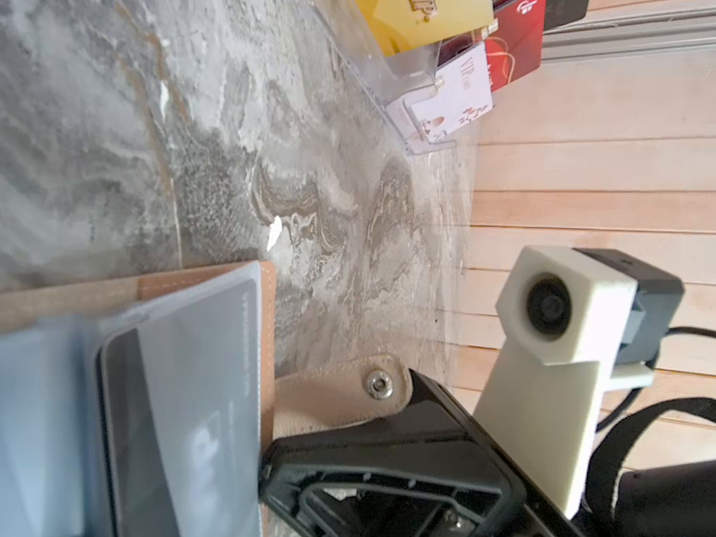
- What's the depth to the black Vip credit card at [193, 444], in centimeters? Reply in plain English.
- Along the camera's viewing axis, the black Vip credit card at [193, 444] is 11 cm out.
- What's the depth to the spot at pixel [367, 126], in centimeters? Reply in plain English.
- The spot at pixel [367, 126] is at a depth of 25 cm.
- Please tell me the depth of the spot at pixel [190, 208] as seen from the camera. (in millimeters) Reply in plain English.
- The distance from the camera to the spot at pixel [190, 208] is 119 mm.
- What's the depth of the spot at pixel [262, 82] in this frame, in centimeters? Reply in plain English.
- Relative to the camera, the spot at pixel [262, 82] sits at a depth of 15 cm.
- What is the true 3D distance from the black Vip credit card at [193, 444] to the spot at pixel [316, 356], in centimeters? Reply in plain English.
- The black Vip credit card at [193, 444] and the spot at pixel [316, 356] are 10 cm apart.
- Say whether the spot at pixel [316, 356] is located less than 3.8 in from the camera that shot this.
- Nope.
